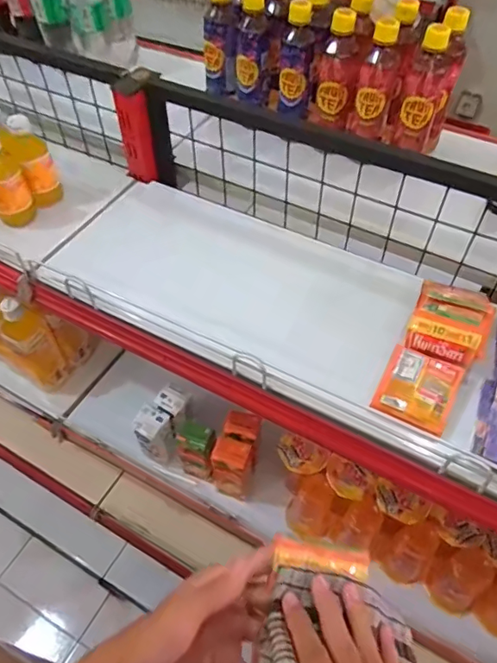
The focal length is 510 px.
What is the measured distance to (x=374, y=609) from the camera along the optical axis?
38.4 cm

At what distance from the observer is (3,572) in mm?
1432

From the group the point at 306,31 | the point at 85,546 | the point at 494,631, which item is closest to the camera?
the point at 494,631

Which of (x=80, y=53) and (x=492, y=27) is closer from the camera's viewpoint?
(x=80, y=53)

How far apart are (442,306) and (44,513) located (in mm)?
1345

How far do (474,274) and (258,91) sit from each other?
1.479ft

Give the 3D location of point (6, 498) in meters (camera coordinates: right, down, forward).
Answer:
(-0.708, 0.489, 1.482)

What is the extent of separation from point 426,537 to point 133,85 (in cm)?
70.9

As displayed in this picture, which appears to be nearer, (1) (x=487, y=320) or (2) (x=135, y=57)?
(1) (x=487, y=320)

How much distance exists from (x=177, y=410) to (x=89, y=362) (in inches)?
10.27

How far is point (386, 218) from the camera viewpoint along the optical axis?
2.162 feet

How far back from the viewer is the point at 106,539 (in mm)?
1433

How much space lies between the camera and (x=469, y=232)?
0.607 m

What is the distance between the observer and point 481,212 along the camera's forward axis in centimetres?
58.2

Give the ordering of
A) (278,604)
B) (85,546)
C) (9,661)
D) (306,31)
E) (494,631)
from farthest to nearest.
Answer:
1. (85,546)
2. (306,31)
3. (494,631)
4. (9,661)
5. (278,604)

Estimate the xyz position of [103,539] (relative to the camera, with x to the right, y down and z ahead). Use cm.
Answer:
(-41.0, 58.9, 143.7)

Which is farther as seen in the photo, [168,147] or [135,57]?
[135,57]

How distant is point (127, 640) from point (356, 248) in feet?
1.789

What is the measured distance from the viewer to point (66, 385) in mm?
912

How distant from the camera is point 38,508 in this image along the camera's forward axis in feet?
4.868

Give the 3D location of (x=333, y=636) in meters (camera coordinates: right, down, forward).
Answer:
(0.059, 0.211, 0.350)

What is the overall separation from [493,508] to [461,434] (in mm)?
153

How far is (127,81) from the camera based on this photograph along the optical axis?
0.681m
